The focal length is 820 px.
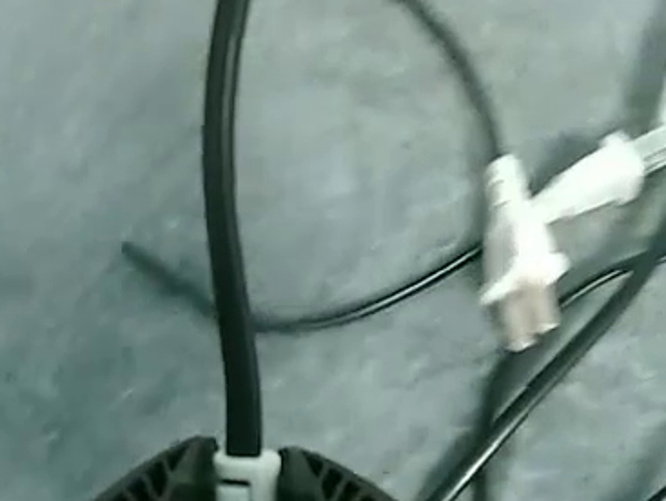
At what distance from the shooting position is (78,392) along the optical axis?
237 millimetres

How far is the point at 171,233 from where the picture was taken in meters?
0.254

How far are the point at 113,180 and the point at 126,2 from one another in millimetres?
70

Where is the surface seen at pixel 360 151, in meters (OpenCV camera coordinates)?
(0.008, -0.031, 0.257)

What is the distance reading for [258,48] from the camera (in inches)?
10.94

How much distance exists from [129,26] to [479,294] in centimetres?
15.4

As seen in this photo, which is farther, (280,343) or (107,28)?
(107,28)

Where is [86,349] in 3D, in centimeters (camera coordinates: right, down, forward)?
(-7.4, 3.0, 24.2)

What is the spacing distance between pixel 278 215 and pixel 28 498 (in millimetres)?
110

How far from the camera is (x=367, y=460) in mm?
220

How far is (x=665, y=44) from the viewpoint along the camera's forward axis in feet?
0.850

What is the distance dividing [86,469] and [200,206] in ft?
0.282

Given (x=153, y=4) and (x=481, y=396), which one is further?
(x=153, y=4)

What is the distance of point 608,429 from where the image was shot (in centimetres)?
21.5

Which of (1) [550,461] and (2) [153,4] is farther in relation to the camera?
(2) [153,4]

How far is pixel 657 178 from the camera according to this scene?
0.241 m

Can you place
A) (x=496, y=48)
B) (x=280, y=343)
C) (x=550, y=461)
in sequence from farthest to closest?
(x=496, y=48) → (x=280, y=343) → (x=550, y=461)

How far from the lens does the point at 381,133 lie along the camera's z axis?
0.259m

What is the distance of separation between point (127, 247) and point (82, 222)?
0.73 inches

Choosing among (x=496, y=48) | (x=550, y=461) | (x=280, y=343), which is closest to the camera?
(x=550, y=461)

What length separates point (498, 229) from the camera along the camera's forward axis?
0.728 feet

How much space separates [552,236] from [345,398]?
0.076m

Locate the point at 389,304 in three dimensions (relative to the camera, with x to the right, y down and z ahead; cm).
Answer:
(1.6, 1.5, 23.5)
